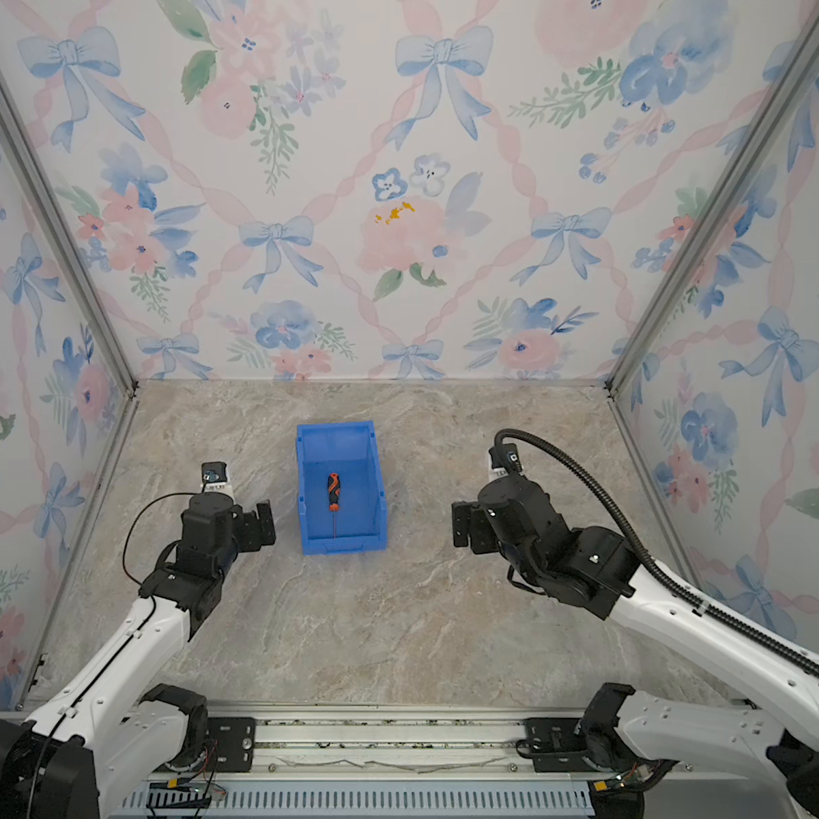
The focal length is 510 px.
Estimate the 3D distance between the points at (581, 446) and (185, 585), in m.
0.882
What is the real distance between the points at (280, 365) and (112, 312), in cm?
38.2
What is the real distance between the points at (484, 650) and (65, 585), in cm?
77.2
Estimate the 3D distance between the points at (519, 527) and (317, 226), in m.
0.684
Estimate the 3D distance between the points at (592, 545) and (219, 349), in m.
0.910
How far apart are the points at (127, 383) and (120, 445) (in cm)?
18.0
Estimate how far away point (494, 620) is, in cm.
87.6
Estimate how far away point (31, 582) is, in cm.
87.3
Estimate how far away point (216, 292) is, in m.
1.074
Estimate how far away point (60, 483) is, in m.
0.982
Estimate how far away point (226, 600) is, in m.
0.896
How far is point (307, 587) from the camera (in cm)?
91.4
